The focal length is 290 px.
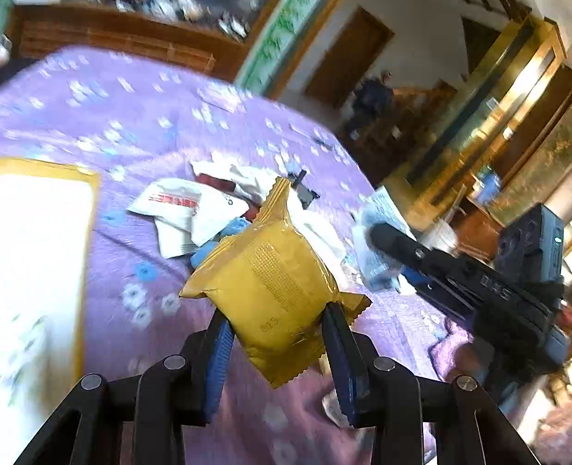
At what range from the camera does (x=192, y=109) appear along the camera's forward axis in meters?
0.529

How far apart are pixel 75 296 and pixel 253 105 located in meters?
0.676

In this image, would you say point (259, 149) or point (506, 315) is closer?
point (506, 315)

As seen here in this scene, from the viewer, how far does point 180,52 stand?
39.26 inches

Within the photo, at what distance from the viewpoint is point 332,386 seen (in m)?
0.258

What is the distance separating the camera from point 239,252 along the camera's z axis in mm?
105

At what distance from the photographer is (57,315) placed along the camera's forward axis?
0.161 meters

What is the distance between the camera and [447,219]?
90.01 inches

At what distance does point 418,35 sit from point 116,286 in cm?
562.4

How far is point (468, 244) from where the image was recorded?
2.899m

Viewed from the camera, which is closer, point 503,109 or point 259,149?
point 259,149

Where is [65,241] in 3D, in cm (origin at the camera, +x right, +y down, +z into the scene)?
(-20.2, 0.6, 20.5)

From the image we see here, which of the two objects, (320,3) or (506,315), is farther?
(320,3)

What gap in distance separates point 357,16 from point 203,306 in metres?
5.171

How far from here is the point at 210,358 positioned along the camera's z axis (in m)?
0.078

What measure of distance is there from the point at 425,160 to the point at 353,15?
338.1 cm

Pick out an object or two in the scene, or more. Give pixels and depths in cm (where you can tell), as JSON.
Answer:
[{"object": "white box", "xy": [4, 263]}, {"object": "yellow packet", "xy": [267, 292], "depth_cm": 10.6}]

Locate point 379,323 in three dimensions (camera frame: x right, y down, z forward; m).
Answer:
(0.129, 0.123, 0.363)
